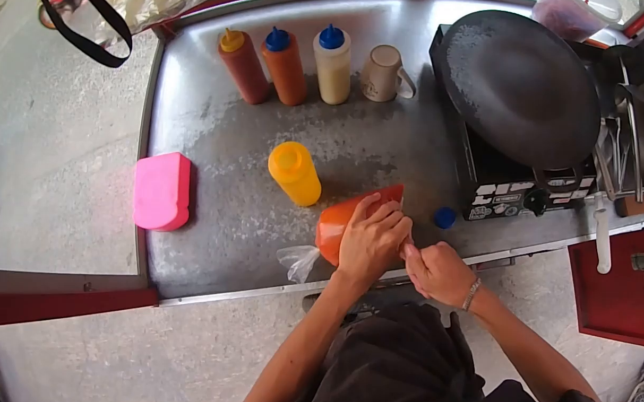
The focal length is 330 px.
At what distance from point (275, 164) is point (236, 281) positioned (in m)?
0.265

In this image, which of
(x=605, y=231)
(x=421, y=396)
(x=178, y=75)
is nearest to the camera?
(x=421, y=396)

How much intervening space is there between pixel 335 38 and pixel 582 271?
4.334 ft

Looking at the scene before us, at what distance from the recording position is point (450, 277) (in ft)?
1.273

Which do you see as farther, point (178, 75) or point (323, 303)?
point (178, 75)

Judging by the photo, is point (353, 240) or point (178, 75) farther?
point (178, 75)

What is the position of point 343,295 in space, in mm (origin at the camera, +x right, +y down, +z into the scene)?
(28, 132, 445)

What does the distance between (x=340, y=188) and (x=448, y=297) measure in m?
0.291

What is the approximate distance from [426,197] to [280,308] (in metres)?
1.173

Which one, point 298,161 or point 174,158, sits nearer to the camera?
point 298,161

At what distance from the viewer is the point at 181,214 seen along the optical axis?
596 mm

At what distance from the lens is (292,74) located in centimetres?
56.0

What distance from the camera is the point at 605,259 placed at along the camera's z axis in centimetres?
48.6

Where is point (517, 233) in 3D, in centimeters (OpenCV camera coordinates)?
(38.4, 6.1, 56.1)

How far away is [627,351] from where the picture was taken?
3.610ft

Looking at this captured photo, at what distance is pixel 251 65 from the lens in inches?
21.60

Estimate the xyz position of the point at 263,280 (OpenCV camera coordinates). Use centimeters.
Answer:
(-11.0, 14.1, 57.5)

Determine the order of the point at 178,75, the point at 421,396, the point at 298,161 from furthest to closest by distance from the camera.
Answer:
the point at 178,75 > the point at 298,161 > the point at 421,396

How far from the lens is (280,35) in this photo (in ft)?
1.522

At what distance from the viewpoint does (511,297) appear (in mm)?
1369

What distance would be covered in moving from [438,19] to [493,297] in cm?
70.7

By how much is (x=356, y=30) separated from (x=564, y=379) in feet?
2.612

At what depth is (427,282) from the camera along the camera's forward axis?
409 millimetres
